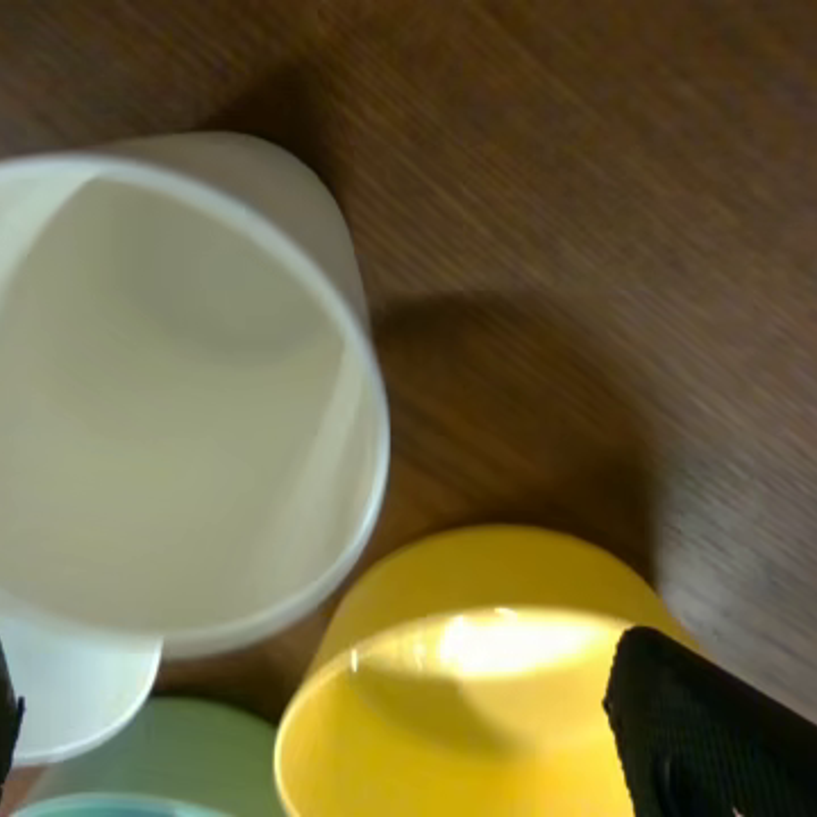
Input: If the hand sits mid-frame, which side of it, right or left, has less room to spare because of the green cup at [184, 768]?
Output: left
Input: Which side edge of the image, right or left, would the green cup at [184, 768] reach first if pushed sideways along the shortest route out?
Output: left
